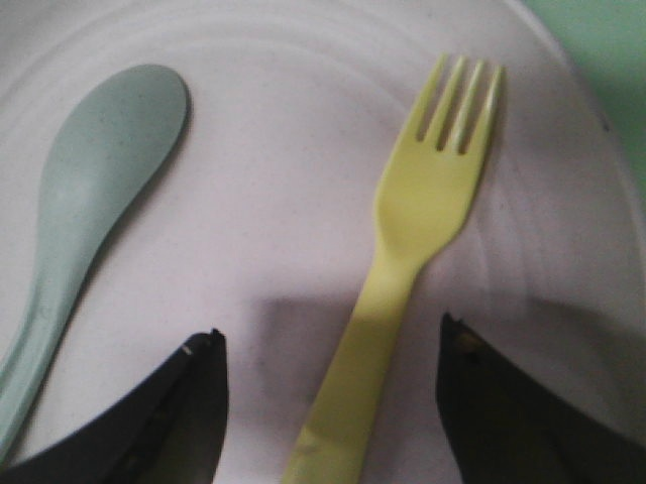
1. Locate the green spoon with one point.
(92, 193)
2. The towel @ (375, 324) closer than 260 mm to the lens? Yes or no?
I can't tell, because I don't see any towel.
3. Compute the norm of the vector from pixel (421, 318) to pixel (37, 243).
118 mm.
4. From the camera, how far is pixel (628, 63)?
142 mm.
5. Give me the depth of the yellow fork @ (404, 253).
137 mm.
